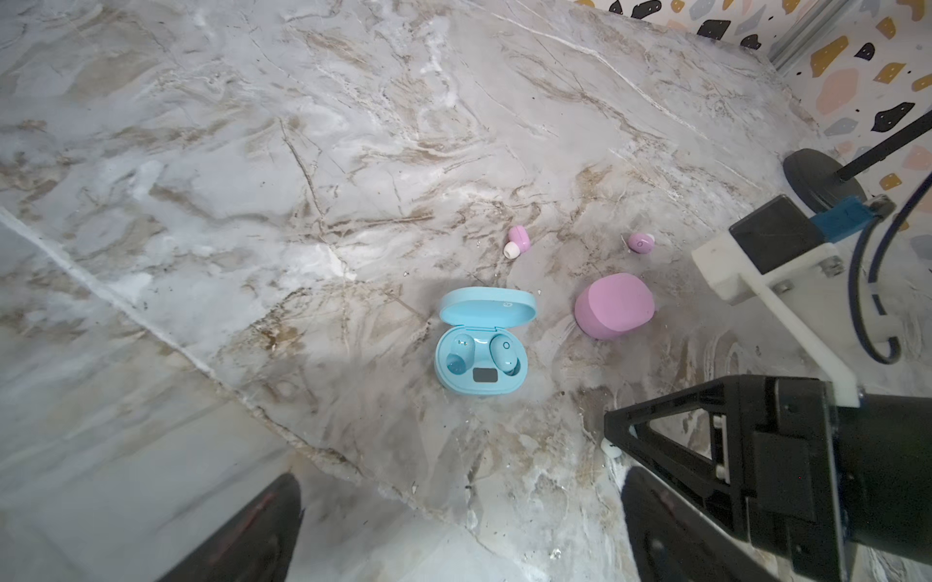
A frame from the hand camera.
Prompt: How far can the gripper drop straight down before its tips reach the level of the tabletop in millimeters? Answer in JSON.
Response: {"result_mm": 99}

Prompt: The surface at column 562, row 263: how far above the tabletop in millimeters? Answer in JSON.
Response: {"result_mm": 0}

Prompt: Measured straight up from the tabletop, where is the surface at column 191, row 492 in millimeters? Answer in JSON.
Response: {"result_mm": 0}

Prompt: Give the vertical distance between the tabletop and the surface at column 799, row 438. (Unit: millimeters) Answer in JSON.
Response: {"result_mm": 111}

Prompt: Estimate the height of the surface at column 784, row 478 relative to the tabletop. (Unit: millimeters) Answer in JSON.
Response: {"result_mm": 104}

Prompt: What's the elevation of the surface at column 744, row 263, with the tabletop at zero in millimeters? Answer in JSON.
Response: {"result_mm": 104}

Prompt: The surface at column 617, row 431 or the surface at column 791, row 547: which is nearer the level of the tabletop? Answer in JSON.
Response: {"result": "surface at column 617, row 431"}

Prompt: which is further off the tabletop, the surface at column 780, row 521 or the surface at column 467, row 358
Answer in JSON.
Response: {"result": "surface at column 780, row 521"}

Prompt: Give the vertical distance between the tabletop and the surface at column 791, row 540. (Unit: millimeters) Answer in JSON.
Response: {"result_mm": 98}

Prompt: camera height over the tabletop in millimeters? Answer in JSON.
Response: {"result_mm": 203}

